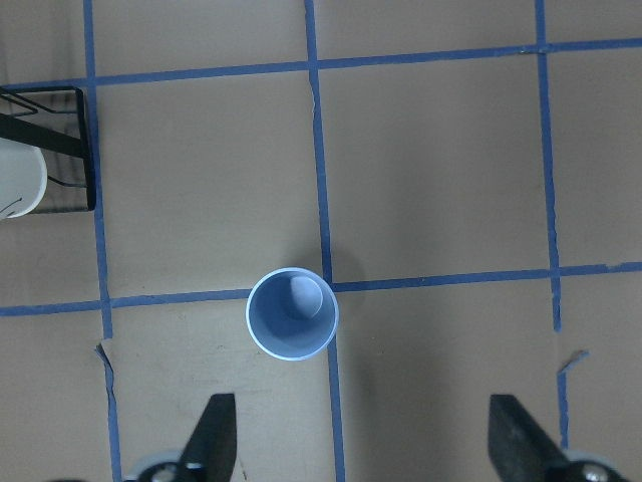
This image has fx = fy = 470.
Prompt: Please tell me the depth of the spot at pixel [125, 237] as seen from the camera.
Response: Roughly 19.7 inches.

Prompt: how far away is the cup at pixel [293, 312] from the camera in this shot
If something is missing from the image, reply 'can't see it'.
Response: Roughly 19.6 inches.

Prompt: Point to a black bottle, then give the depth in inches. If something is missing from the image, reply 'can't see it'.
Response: can't see it

